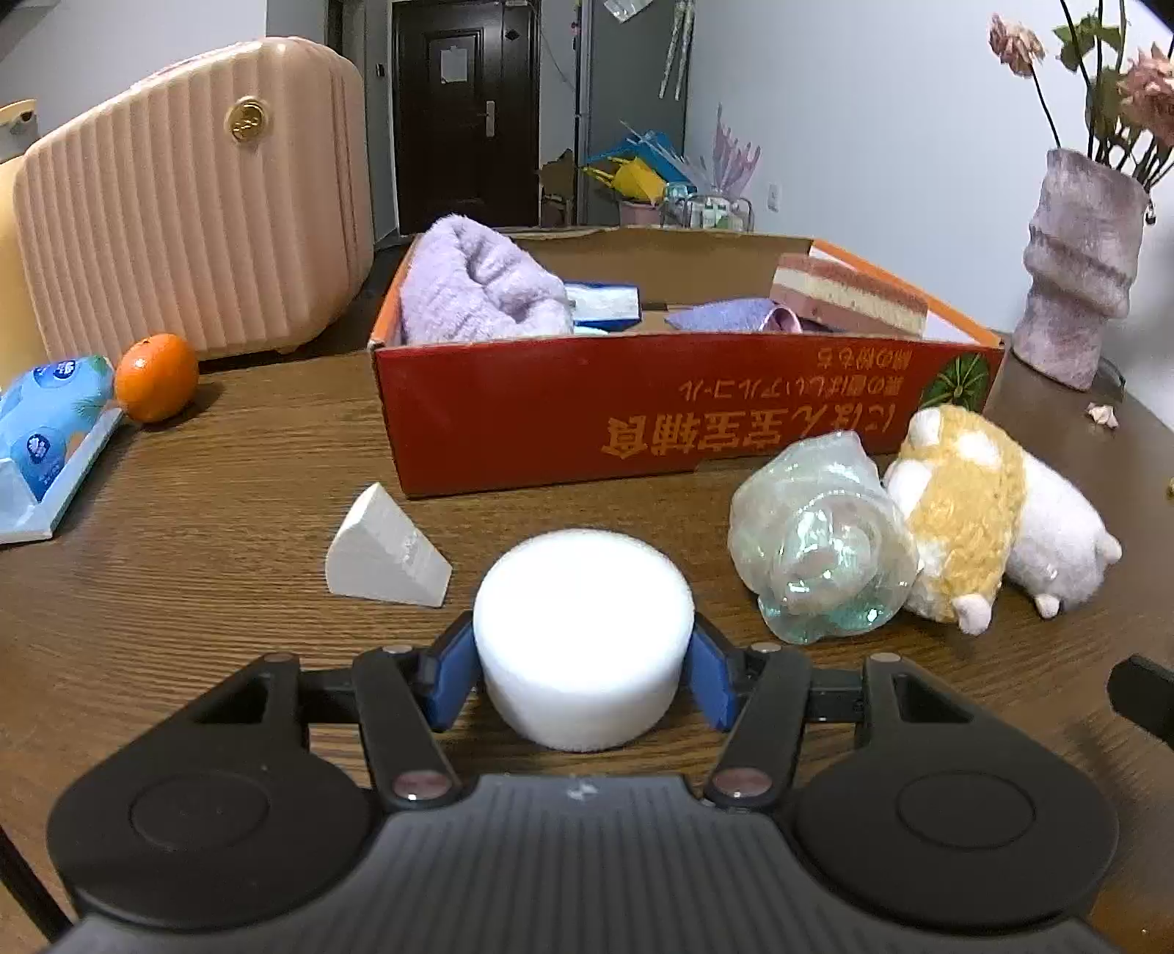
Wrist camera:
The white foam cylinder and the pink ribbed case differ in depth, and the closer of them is the white foam cylinder.
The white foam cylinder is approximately 51 millimetres in width.
